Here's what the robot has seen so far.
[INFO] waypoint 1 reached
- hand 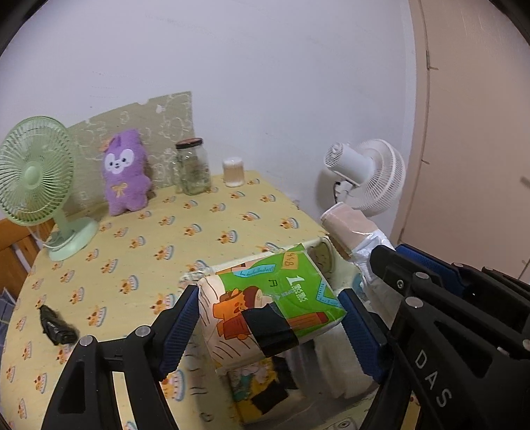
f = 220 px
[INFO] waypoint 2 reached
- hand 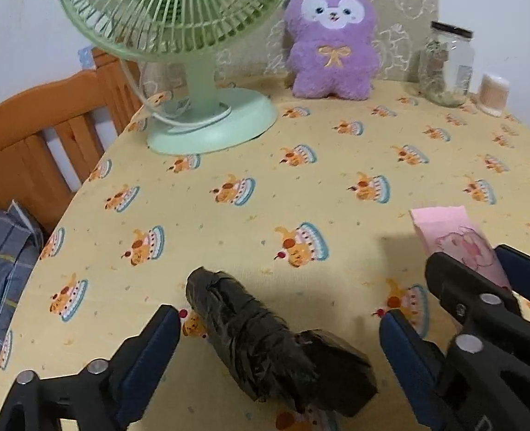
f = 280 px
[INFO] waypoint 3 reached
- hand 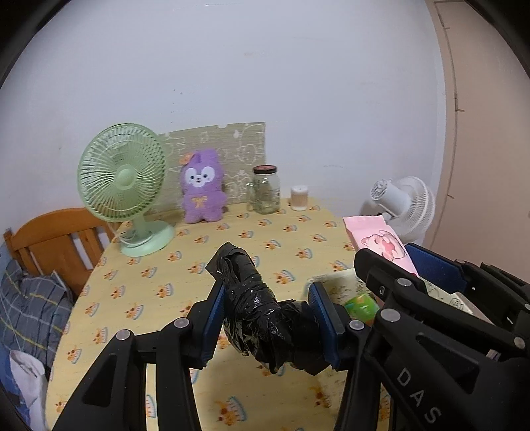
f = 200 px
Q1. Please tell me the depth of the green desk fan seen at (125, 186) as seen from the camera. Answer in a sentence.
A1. As far as I can tell, the green desk fan seen at (125, 186) is 13.1 in from the camera.

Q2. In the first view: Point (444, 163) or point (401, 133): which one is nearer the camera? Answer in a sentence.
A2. Of point (444, 163) and point (401, 133), the lower depth value goes to point (444, 163).

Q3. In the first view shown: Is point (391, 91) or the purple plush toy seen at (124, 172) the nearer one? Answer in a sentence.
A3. Point (391, 91) and the purple plush toy seen at (124, 172) differ in depth, and the closer of them is the purple plush toy seen at (124, 172).

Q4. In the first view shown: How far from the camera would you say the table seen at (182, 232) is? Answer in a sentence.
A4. Measured from the camera, the table seen at (182, 232) is 15.7 in away.

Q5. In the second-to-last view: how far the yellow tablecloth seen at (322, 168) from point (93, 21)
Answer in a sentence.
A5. The distance separating the yellow tablecloth seen at (322, 168) and point (93, 21) is roughly 9.5 in.

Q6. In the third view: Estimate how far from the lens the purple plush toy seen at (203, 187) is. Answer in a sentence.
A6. The camera sees the purple plush toy seen at (203, 187) at a depth of 22.0 in.

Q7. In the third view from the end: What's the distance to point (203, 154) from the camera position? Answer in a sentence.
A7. The distance from the camera to point (203, 154) is 20.5 in.

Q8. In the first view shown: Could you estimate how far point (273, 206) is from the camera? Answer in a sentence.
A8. Point (273, 206) appears at a camera distance of 18.6 in.

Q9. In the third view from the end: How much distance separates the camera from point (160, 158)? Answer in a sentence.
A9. Point (160, 158) appears at a camera distance of 22.5 in.

